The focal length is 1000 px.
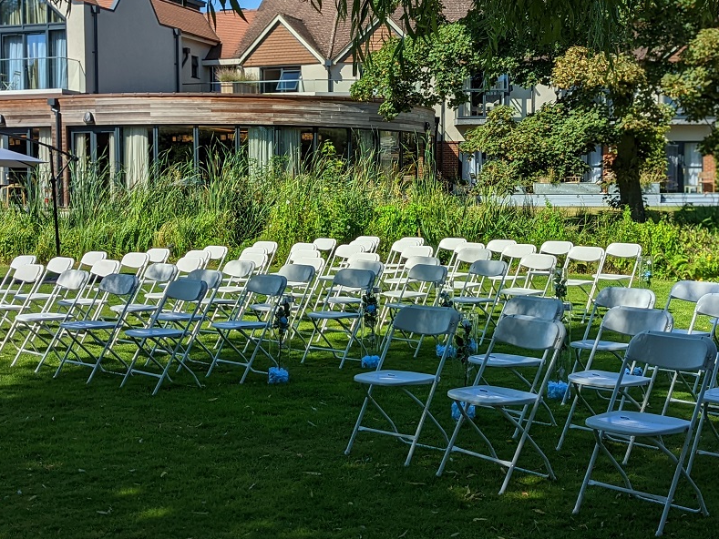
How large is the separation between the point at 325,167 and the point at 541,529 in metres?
14.1

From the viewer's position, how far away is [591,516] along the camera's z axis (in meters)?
4.78

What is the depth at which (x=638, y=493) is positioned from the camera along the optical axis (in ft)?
15.8

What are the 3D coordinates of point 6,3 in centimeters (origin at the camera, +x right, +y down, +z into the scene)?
(-979, -740, 2810)

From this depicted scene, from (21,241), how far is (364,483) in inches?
495

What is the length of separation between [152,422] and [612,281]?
867 cm

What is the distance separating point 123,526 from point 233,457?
4.06ft

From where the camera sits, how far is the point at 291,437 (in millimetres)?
6350

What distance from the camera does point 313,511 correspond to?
16.1ft

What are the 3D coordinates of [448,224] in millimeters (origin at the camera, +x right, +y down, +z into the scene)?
(1365, -689, 15309)

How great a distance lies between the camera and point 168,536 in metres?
4.58

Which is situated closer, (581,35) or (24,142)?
(581,35)

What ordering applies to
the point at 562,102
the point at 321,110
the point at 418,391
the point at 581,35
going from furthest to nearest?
the point at 321,110, the point at 562,102, the point at 581,35, the point at 418,391

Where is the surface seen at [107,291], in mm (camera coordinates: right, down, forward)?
(-2225, 197, 8922)

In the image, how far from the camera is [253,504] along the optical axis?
16.4 feet

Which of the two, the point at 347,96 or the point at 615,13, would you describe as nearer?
the point at 615,13

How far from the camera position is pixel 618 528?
4.61 metres

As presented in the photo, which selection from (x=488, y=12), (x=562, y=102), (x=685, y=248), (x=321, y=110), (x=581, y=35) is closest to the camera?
(x=488, y=12)

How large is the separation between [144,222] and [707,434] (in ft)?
38.7

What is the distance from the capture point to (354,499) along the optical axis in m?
5.09

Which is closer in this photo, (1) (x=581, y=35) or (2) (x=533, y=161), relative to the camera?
(1) (x=581, y=35)

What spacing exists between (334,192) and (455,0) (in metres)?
13.1

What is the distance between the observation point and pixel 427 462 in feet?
18.8
